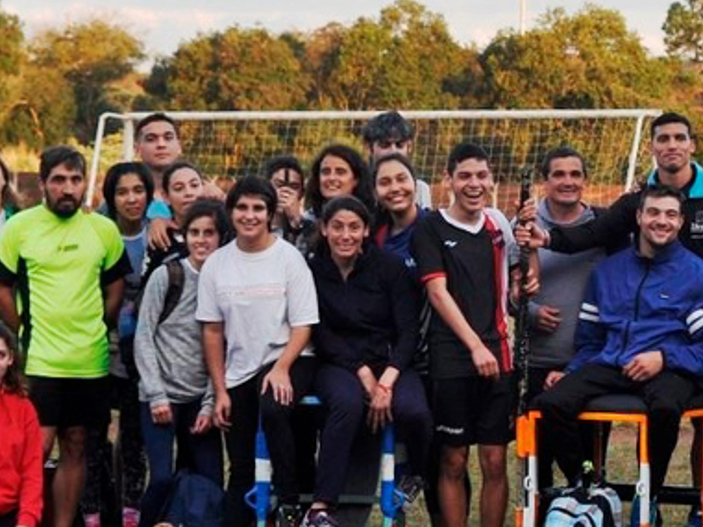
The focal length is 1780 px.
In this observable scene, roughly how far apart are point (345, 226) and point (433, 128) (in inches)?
739

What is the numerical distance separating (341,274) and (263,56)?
33.4 meters

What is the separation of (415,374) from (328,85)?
34051 millimetres

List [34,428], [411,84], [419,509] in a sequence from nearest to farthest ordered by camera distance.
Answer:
1. [34,428]
2. [419,509]
3. [411,84]

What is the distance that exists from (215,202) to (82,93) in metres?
46.1

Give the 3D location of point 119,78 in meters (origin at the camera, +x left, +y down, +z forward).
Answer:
(7.21, -5.75, 55.58)

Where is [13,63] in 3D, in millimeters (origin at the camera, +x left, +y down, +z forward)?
(9647, -5716, 51257)

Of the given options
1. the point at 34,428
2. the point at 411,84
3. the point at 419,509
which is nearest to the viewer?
the point at 34,428

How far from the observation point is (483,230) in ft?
24.1

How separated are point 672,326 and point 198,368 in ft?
6.54

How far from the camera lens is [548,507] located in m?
7.33

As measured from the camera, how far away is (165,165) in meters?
8.48

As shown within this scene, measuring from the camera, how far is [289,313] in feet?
24.2

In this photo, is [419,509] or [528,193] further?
[419,509]

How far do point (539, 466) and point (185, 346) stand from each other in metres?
1.61

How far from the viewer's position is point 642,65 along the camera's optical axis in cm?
3935

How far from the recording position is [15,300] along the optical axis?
779 cm

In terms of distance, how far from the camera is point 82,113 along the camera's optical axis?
51.0m

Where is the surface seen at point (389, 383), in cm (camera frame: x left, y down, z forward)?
(-15, 49, 726)

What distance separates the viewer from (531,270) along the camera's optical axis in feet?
24.6

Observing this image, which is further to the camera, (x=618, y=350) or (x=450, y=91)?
(x=450, y=91)

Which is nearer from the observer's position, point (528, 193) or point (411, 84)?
point (528, 193)

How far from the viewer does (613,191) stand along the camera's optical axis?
20021 millimetres
